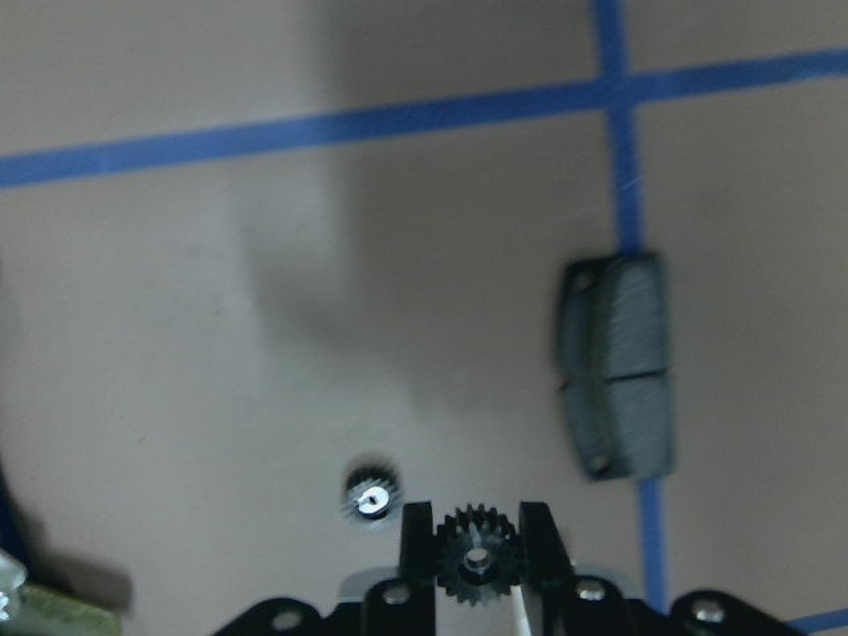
**Question:** Can you tell how far the gear at 478,539 is from the camera? Answer in metres. Format: JSON
**Answer:** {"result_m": 0.138}

**Question:** How broad is the gear at 478,539? Answer in metres. Format: JSON
**Answer:** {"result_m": 0.017}

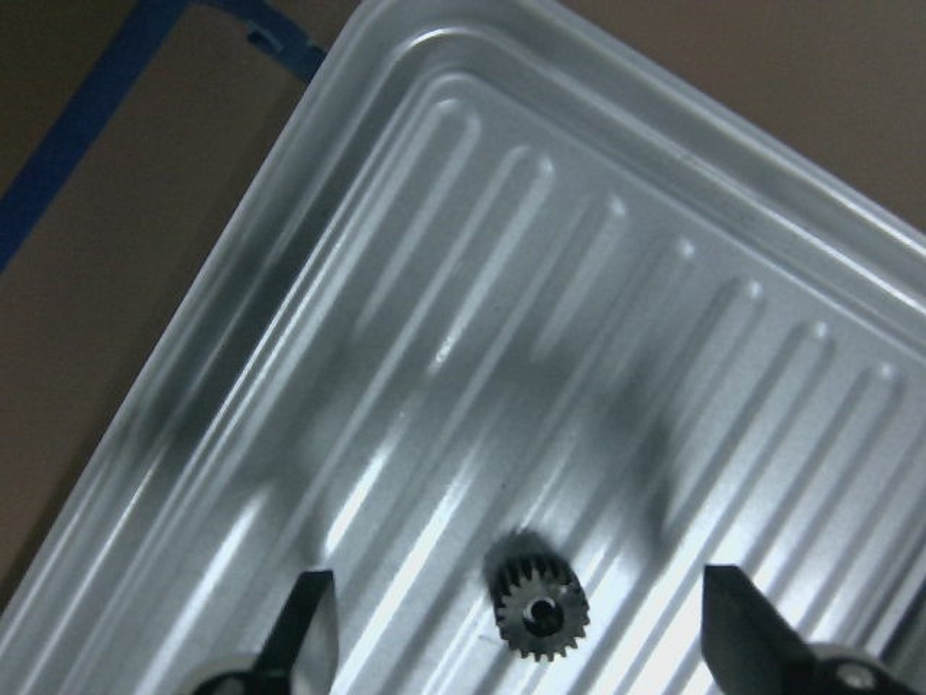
**Question:** Can you tell how far the gear is from the camera? Answer in metres. Format: JSON
**Answer:** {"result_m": 0.163}

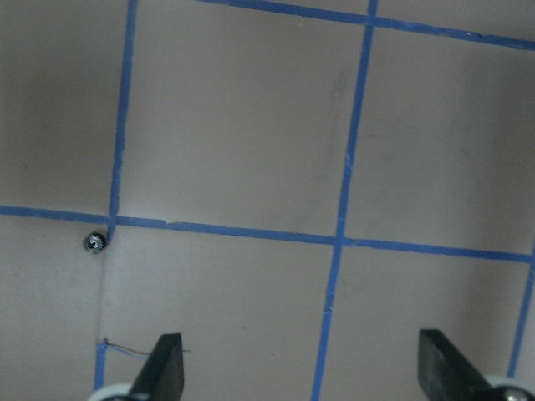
**Question:** Can you tell how far the gear is from the camera? Answer in metres. Format: JSON
**Answer:** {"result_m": 0.413}

